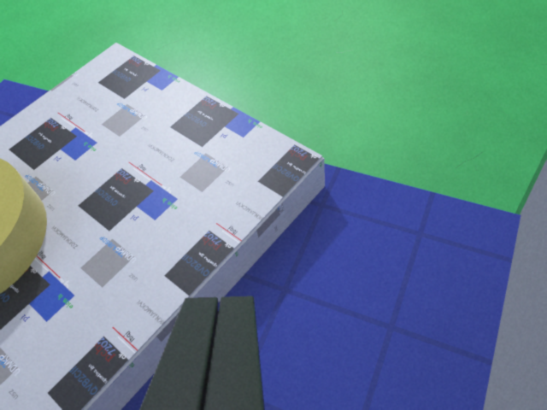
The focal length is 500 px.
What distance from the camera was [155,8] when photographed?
325mm

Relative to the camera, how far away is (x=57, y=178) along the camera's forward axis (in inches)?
8.74

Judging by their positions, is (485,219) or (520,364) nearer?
(485,219)

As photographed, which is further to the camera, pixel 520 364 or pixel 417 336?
pixel 520 364

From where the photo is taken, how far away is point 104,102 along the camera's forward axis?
248 mm

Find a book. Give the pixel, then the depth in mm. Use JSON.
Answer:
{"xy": [133, 224], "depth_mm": 204}

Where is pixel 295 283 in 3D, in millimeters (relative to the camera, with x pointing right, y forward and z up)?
(9, 205, -32)

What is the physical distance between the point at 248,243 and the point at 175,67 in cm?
14.1

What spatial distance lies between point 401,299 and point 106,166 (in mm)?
139

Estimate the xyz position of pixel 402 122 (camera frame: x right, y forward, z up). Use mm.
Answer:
(64, 249, 41)

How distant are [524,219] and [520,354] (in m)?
0.28

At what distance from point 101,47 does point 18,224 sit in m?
0.16

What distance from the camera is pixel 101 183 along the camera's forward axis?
218 mm

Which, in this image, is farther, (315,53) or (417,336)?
(315,53)

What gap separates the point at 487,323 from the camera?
0.19 metres

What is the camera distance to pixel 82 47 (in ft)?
1.02

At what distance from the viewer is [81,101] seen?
250 mm

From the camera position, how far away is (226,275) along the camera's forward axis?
0.20 metres
